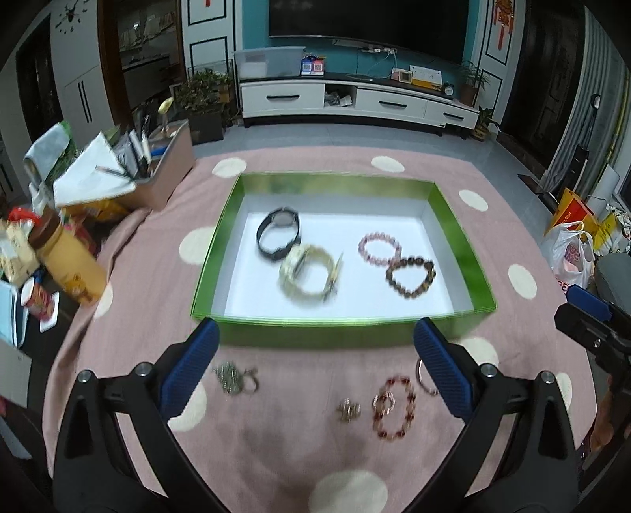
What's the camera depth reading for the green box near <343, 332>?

Its depth is about 187 millimetres.

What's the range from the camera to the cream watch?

I'd estimate 288 millimetres.

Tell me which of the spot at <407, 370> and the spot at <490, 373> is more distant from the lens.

The spot at <407, 370>, I'd say.

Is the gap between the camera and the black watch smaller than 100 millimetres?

Nope.

